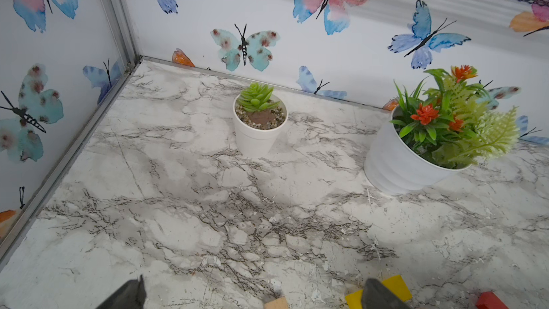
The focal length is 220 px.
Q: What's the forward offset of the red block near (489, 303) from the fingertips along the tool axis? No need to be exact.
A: 14 centimeters
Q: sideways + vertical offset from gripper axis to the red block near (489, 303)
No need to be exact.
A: right 35 centimeters; down 23 centimeters
